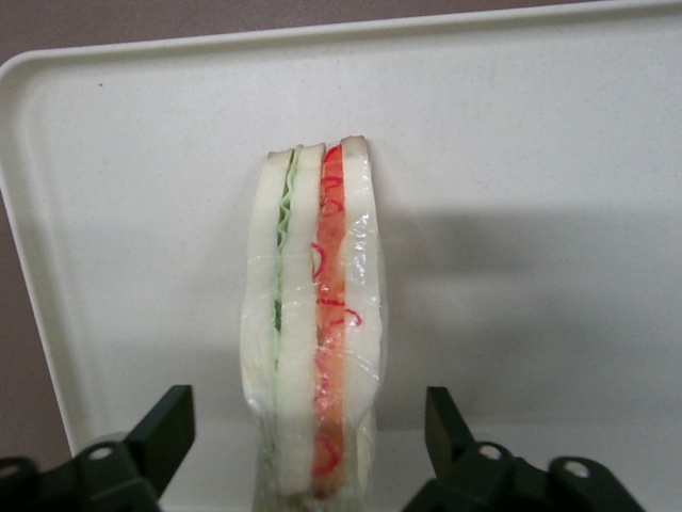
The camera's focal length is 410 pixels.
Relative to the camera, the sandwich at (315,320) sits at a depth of 5.4 in.
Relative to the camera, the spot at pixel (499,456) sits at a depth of 4.0 in.
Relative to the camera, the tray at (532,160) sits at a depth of 7.3 in.
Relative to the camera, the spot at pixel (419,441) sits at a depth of 8.9 in.
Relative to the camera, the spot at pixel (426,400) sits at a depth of 5.6 in.
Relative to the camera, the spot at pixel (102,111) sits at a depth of 7.7 in.
